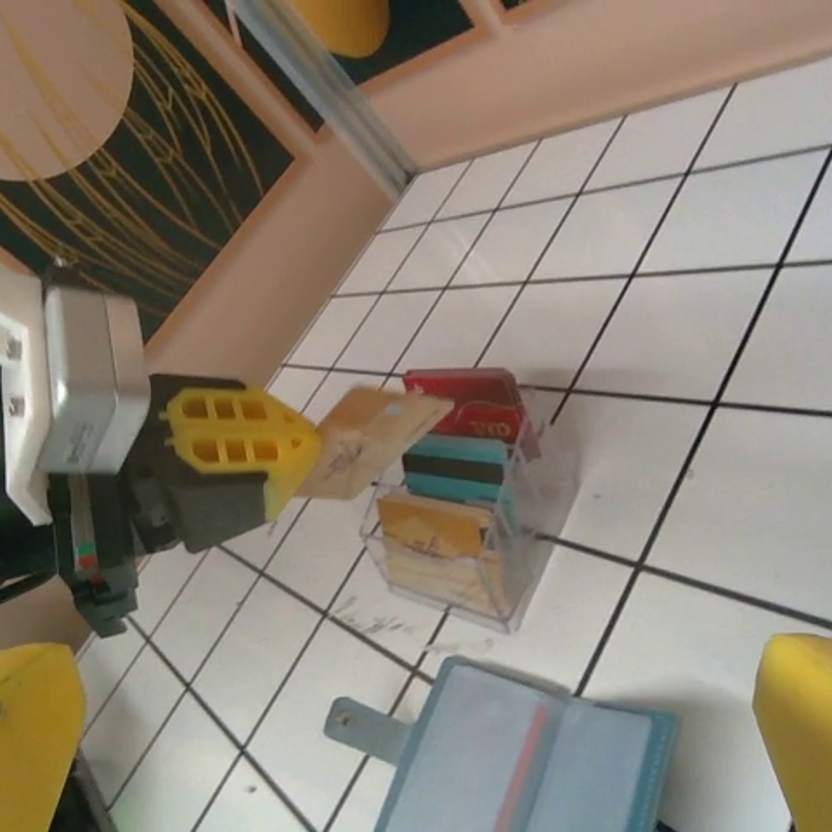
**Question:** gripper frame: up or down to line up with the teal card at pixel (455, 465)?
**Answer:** down

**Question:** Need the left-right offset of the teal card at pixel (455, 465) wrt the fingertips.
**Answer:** right: 2.7 centimetres

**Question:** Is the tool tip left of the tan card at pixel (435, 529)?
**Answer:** yes

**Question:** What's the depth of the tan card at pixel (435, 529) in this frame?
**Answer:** 38.5 centimetres

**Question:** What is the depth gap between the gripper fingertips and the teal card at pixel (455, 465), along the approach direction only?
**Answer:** 27.0 centimetres

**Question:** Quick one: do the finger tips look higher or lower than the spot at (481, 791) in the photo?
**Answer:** higher

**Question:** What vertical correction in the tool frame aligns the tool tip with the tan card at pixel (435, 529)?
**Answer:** down: 15.3 centimetres

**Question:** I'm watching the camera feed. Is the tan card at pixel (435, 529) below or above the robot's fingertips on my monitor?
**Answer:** above

